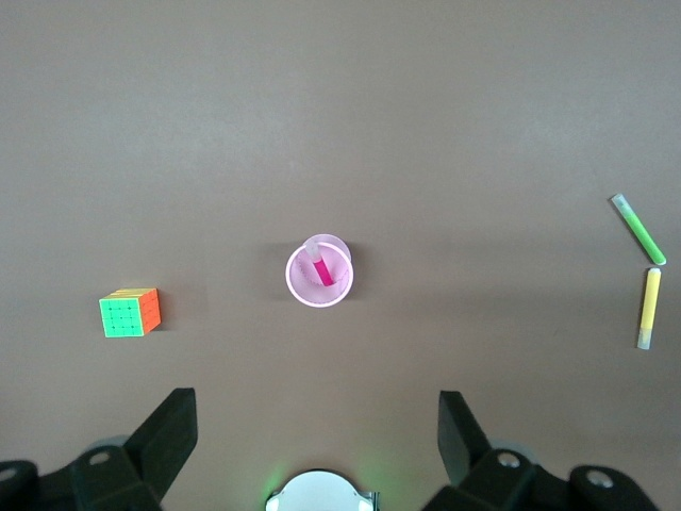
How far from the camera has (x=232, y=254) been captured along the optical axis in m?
0.650

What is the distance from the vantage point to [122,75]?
60.5 centimetres

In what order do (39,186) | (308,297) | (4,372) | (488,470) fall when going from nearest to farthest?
(488,470)
(308,297)
(39,186)
(4,372)

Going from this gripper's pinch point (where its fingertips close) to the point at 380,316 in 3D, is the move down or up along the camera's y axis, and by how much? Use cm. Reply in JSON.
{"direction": "down", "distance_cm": 2.8}

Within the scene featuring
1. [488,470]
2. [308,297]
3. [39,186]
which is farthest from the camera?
[39,186]

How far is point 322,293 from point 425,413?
11.04 inches

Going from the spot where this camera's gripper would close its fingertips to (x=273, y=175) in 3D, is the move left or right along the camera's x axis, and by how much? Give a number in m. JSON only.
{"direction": "left", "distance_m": 0.095}

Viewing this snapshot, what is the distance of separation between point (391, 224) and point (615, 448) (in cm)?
54.2

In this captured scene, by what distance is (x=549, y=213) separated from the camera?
24.61 inches

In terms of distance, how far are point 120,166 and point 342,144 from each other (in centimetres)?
34.2

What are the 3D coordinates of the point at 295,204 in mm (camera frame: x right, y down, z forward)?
(-74, -84, 633)

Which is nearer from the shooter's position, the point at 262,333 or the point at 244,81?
the point at 244,81

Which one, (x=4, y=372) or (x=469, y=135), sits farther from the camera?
(x=4, y=372)

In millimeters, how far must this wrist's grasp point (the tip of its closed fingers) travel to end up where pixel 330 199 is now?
491

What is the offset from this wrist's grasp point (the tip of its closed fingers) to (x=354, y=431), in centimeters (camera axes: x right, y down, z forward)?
(2.9, 23.0, 53.5)

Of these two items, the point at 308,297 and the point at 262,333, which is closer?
the point at 308,297

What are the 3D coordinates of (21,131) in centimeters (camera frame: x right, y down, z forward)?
(-49.1, -19.6, 62.4)

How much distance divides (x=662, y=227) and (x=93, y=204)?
2.889 feet

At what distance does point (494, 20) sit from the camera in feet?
1.894

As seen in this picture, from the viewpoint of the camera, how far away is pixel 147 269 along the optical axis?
2.159 feet

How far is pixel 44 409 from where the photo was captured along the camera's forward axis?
0.708m

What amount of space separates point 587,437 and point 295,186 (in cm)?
63.8

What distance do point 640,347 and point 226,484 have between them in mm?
736

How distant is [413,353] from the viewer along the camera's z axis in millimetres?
671

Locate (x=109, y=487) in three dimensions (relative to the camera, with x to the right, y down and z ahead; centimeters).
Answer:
(-5.2, 5.0, 9.0)

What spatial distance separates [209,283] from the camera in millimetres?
660

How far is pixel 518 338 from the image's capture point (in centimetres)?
66.2
